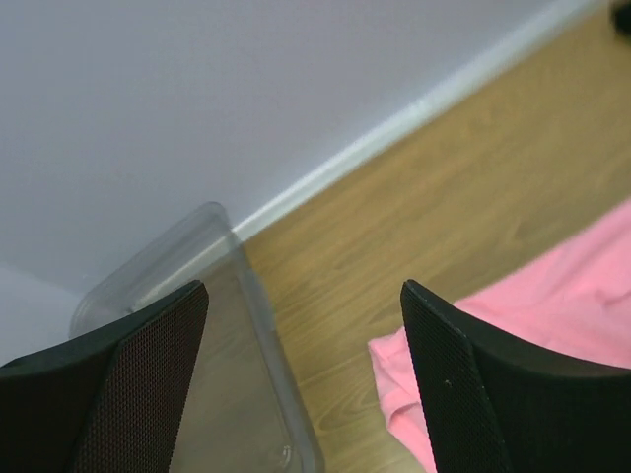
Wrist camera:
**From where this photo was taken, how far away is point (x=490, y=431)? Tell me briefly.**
Approximately 7 centimetres.

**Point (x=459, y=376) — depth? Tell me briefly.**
Roughly 9 centimetres.

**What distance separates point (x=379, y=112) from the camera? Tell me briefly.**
Its depth is about 60 centimetres.

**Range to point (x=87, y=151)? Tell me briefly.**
49 centimetres.

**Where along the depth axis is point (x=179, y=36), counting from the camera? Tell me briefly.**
I'd estimate 43 centimetres.

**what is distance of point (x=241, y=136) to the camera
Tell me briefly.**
Around 55 centimetres.

